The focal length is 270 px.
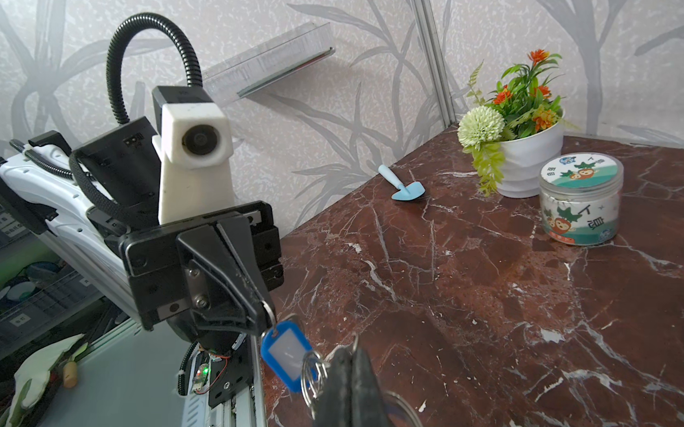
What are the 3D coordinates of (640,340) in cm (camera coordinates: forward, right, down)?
(26.6, 29.1, 11.6)

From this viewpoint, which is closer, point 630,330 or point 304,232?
point 630,330

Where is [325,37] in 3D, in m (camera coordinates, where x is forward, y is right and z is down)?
(0.586, -0.036, -0.359)

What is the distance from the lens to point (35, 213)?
356 millimetres

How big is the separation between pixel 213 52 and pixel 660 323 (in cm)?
83.4

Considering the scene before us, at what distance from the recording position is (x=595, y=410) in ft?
0.80

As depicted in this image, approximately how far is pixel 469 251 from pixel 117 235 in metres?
0.46

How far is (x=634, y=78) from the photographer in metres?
0.44

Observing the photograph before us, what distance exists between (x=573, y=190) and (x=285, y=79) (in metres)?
0.63

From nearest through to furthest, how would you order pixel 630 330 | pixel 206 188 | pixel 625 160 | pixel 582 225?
pixel 206 188, pixel 630 330, pixel 582 225, pixel 625 160

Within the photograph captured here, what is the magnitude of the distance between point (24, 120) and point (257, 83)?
0.46m

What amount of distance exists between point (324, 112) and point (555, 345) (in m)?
0.67

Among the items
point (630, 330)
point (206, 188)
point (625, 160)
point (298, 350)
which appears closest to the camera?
point (298, 350)

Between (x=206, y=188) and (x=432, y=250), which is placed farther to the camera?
(x=432, y=250)

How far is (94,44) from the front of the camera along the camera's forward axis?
55.0 centimetres

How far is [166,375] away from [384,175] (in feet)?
1.98

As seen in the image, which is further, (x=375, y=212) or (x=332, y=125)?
(x=332, y=125)

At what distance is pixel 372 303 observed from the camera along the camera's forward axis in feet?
1.45

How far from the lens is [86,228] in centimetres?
33.9

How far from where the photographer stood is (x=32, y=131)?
560 mm

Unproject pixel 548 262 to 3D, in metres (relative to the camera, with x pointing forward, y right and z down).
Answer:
(0.365, 0.277, 0.062)

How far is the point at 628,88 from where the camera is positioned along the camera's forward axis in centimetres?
45.7

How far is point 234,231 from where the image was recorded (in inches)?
7.29
